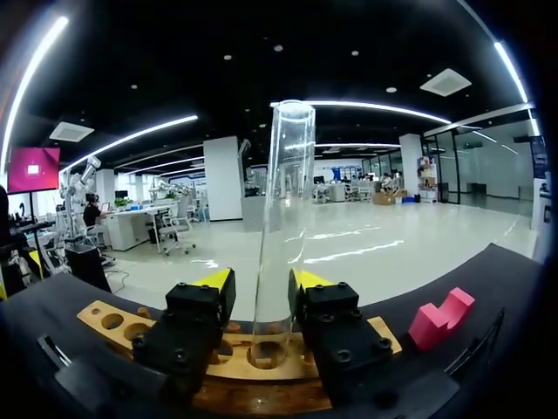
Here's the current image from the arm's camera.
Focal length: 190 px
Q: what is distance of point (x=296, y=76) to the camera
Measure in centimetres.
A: ~264.6 centimetres.
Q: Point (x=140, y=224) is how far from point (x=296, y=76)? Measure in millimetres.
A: ~4027 millimetres.
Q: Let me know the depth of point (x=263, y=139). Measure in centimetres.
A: ~513.1 centimetres.
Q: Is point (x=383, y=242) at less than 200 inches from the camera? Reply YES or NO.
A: YES.
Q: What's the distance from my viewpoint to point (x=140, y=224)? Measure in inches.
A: ~118.9 inches.
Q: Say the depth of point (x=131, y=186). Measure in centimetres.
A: ~511.7 centimetres.
